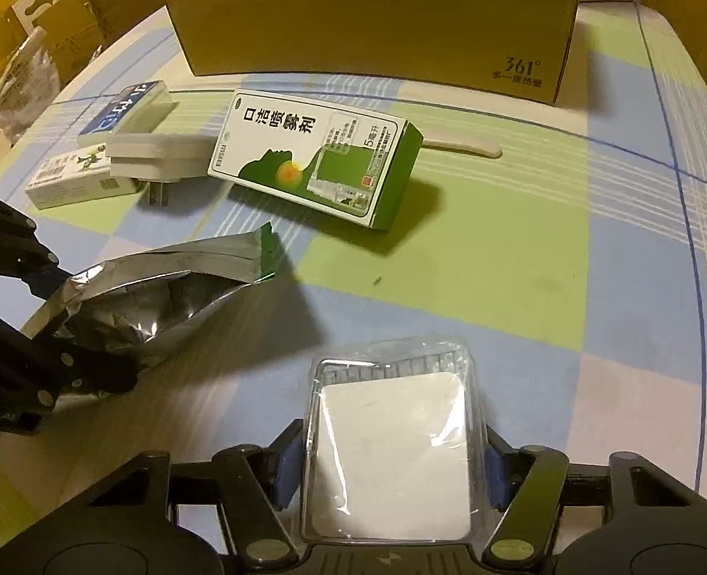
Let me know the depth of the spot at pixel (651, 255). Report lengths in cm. About 19.0 cm
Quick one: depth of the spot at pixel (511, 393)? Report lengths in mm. About 164 mm
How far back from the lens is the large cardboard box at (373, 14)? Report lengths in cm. About 25.3 cm
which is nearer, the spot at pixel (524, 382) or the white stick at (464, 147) The spot at pixel (524, 382)
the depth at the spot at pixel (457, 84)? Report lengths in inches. About 11.1 in
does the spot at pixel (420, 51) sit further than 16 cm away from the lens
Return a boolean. True
